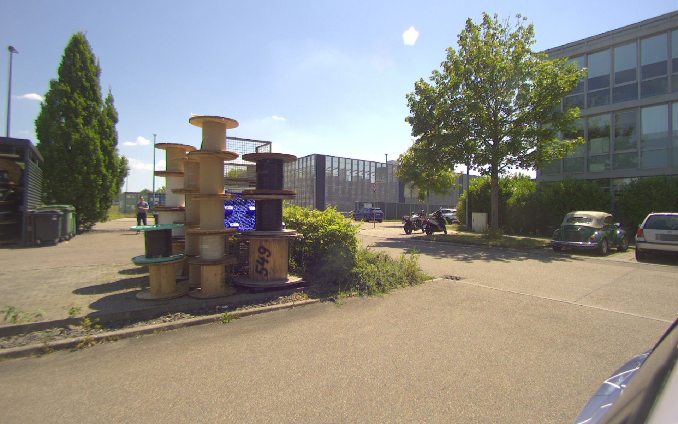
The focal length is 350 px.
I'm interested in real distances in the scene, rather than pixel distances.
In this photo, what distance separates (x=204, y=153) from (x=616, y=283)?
8.56 meters

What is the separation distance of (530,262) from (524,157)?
21.9 feet

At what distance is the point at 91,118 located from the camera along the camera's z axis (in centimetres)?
1675

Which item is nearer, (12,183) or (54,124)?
(12,183)

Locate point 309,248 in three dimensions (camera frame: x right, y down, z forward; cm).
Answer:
(-53, 81, 733)

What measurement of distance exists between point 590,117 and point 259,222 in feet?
72.5

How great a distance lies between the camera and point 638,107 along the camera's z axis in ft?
61.9

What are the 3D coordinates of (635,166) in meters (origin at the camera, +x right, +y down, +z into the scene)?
(16.17, -2.15, 18.82)

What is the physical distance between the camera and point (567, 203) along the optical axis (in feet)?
58.8

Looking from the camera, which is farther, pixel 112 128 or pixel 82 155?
pixel 112 128

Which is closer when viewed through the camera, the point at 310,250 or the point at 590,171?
the point at 310,250

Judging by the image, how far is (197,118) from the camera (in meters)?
5.73

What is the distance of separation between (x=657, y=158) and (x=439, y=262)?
660 inches

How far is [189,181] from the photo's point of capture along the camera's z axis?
632 cm

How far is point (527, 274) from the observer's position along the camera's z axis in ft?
26.8

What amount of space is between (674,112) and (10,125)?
32.1 metres

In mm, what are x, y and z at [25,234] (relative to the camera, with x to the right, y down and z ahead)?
(-10601, 869, 12050)

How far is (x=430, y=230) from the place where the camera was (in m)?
18.0

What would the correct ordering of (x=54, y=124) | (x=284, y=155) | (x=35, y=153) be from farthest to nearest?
(x=54, y=124) > (x=35, y=153) > (x=284, y=155)

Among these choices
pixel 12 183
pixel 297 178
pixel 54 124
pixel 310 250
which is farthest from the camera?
pixel 297 178

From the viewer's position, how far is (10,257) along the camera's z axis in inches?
371

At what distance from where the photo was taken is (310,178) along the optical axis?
51.7 metres

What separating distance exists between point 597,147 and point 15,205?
28.1 metres
